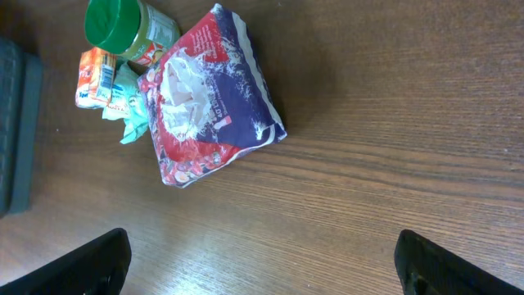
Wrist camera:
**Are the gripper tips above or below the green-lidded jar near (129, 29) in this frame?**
below

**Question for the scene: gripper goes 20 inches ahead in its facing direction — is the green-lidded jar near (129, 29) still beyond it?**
no

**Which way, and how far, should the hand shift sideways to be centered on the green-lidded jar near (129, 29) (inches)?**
5 inches to the left

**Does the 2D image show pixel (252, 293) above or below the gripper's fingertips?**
below

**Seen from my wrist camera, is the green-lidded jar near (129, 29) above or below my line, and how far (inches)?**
3 inches up

